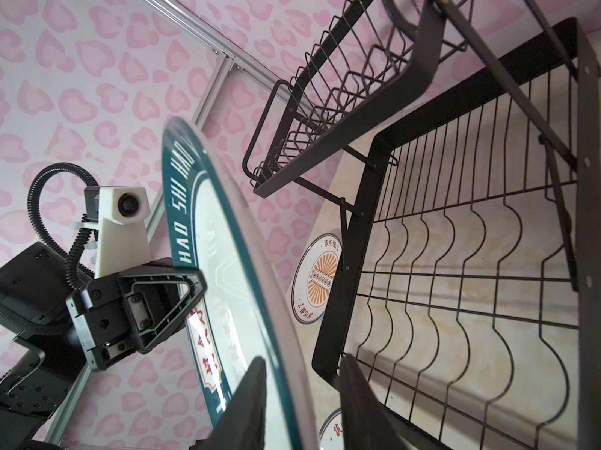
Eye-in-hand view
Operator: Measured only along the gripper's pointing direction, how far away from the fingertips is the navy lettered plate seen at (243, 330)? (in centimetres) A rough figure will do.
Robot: 6 cm.
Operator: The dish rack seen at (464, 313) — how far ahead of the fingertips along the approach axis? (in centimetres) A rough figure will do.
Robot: 16 cm.
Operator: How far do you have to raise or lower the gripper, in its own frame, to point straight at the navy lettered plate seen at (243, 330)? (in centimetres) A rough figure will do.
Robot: Down: 5 cm.
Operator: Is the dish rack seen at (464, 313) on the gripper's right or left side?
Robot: Right.
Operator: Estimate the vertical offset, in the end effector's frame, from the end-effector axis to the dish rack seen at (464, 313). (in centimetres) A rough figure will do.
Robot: Down: 13 cm.
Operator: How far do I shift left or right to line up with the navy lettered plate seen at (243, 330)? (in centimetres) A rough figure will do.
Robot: Left: 4 cm.
